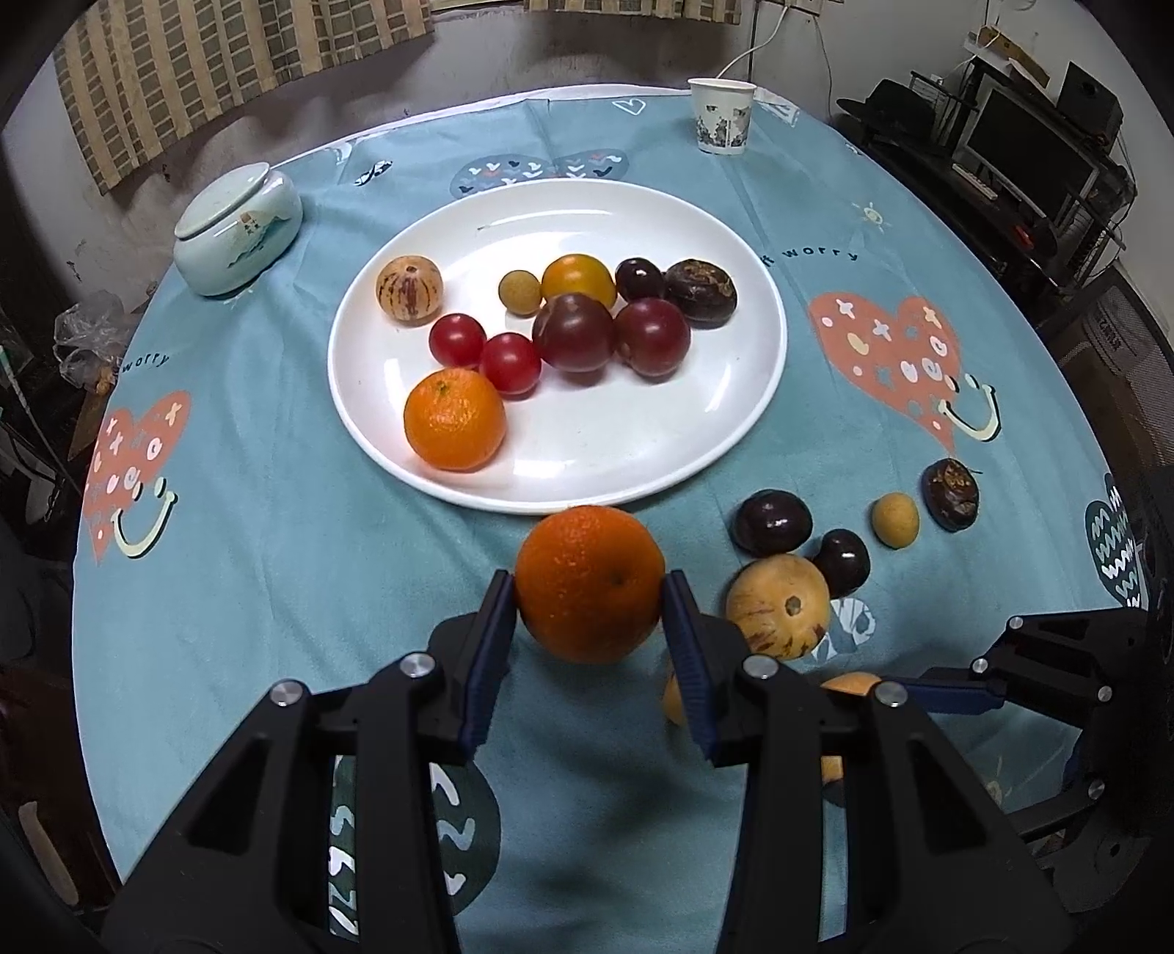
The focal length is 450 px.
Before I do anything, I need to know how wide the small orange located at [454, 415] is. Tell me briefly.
About 4.5 cm across.
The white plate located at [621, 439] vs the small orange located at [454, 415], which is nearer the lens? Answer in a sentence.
It looks like the small orange is nearer.
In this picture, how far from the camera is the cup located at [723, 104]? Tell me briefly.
About 32.6 cm.
